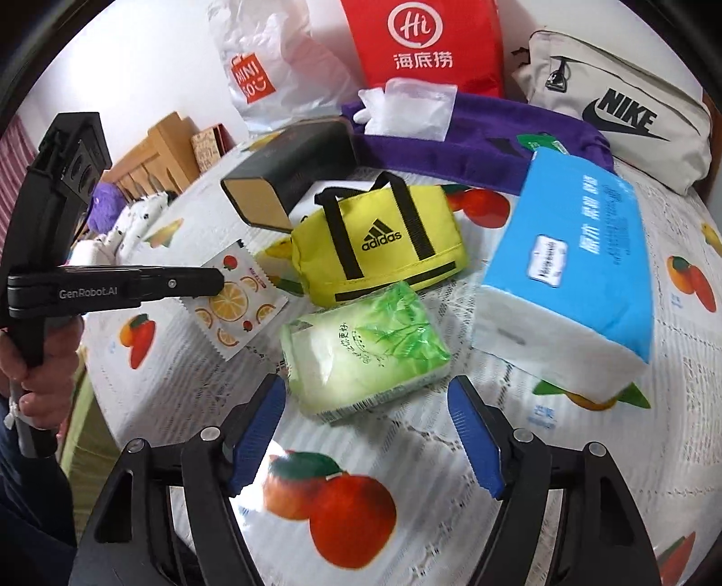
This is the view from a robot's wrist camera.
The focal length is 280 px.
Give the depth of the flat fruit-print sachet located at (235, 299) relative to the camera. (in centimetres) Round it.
About 17 cm

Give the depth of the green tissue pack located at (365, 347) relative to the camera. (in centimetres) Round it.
About 13 cm

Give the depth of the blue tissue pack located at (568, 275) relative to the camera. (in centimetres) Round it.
About 9 cm

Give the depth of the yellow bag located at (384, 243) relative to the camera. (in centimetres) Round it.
About 17 cm

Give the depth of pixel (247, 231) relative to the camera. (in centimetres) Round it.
About 26 cm

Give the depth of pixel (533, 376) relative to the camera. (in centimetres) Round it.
About 13 cm

